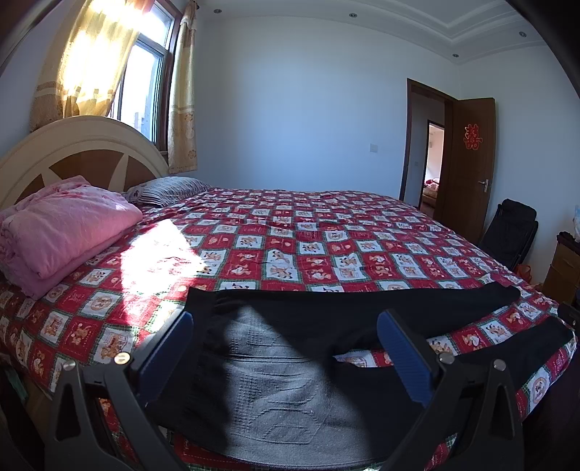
Question: Between pixel 430,277 and pixel 139,147, what's the distance, in cm? Reply in plain English.
Answer: ~168.1 cm

Question: In this picture, how far from the camera is pixel 100,322, in cm? Reply in plain English.
Answer: 29.4 cm.

Question: Estimate how far from the lens pixel 276,70 is. (in cm) Reply in plain English.
Answer: 184.1 cm or so.

Question: Is pixel 261,342 at a shallower depth than pixel 368,175?
Answer: Yes

Question: Is pixel 139,147 more in the foreground than pixel 430,277?
Answer: No

Question: How far from the camera would you say pixel 458,223 is, in cm? Reply in plain English.
Answer: Close to 221.6 cm.

